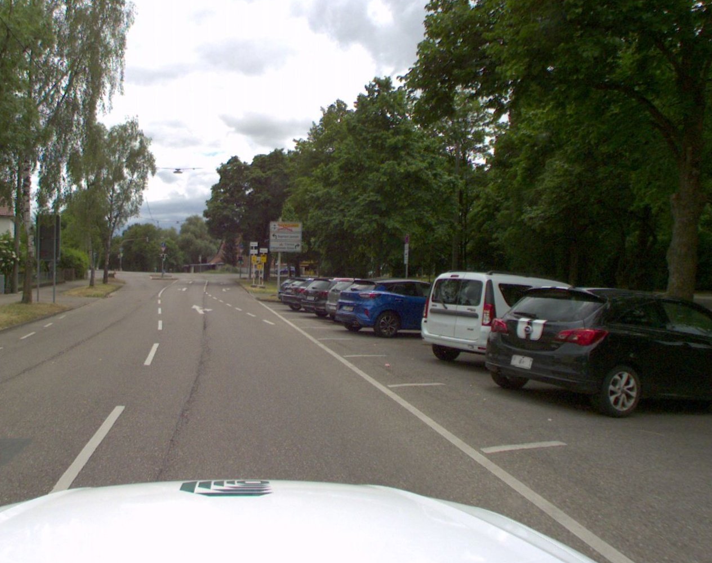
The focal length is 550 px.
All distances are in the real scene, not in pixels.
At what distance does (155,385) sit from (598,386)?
17.7ft

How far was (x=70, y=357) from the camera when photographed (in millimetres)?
9597

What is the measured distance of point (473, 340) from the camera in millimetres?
9707

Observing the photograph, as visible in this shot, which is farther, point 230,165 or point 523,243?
point 230,165

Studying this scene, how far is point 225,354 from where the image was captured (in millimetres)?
10187

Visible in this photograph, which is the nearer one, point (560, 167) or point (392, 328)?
point (392, 328)

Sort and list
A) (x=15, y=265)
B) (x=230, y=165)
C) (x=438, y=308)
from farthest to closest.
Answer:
(x=230, y=165), (x=15, y=265), (x=438, y=308)

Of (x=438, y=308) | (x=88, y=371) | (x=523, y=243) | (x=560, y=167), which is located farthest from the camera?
(x=523, y=243)

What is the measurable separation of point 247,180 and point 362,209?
94.8ft

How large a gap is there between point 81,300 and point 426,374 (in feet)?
78.4

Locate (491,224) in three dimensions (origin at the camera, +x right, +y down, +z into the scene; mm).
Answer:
(6966, -3106, 32898)

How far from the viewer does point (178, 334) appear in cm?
1337

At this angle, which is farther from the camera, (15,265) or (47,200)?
(15,265)

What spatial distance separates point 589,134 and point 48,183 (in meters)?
18.8

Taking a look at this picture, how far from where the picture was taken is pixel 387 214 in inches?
1183

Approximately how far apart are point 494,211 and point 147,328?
81.2 feet

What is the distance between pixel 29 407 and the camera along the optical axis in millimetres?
5799

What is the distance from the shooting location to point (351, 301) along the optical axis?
14.7 meters

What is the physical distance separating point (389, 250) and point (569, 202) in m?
9.80

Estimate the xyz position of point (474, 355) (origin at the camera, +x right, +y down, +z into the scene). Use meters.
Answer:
(1.89, 1.25, 10.30)

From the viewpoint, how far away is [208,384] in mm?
7390

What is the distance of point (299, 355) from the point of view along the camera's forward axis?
10.2 meters

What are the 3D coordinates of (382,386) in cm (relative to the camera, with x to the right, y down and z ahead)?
(27, 138, 762)
